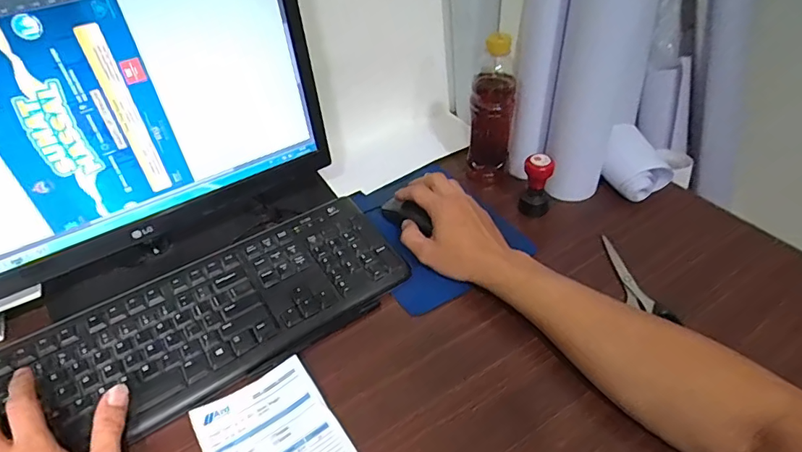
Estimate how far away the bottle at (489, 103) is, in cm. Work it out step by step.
Edges: (497, 31), (489, 176)
Real span ≈ 18.3 cm
Apparent span = √((497 - 489)² + (176 - 31)²) = 145 px
Focal length ≈ 490 px
Distance = focal length · real span / apparent span = 490 · 18.3 / 145 = 61.8 cm
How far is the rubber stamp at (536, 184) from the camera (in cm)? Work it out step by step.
Edges: (541, 153), (532, 217)
Real span ≈ 7.9 cm
Apparent span = √((541 - 532)² + (217 - 153)²) = 65 px
Distance = focal length · real span / apparent span = 490 · 7.9 / 65 = 59.6 cm
